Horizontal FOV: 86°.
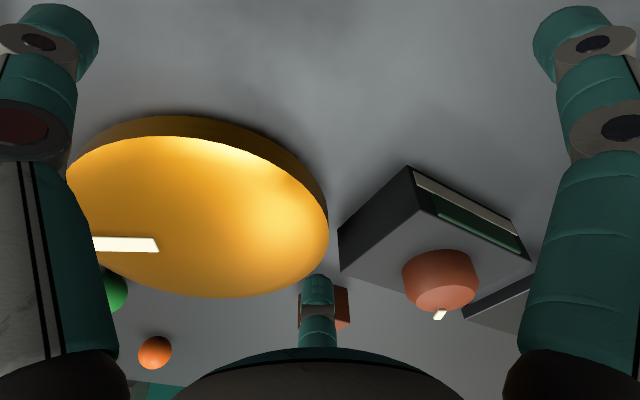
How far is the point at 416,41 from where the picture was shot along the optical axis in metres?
0.23

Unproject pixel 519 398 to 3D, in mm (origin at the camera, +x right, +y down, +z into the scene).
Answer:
(33, 33, 57)

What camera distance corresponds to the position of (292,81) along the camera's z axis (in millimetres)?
244

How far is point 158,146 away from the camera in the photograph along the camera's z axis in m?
0.24

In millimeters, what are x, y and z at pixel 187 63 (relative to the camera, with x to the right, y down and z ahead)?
(-90, -93, 233)

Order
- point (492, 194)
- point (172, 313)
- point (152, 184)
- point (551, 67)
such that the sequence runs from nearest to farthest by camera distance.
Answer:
point (551, 67)
point (152, 184)
point (492, 194)
point (172, 313)

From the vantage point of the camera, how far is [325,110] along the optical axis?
262 millimetres

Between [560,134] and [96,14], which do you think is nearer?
[96,14]

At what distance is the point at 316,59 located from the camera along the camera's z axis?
233 mm

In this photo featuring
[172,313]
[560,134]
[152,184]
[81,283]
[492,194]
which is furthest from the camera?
[172,313]

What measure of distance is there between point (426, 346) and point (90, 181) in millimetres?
602

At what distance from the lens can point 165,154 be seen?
0.24 meters

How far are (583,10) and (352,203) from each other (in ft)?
0.79

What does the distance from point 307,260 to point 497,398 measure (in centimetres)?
91.8

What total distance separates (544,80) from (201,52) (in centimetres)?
24.2

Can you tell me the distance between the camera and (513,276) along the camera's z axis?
45.6 cm

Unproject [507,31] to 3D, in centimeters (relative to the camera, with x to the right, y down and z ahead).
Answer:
(12.2, -10.9, 22.3)

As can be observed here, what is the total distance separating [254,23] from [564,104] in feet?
0.59

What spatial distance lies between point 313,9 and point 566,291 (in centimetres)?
20.5

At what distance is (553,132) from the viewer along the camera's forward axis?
28.3 centimetres

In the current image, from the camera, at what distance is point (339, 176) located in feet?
1.03

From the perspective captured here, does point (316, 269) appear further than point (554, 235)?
Yes

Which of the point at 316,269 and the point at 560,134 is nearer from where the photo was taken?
the point at 560,134
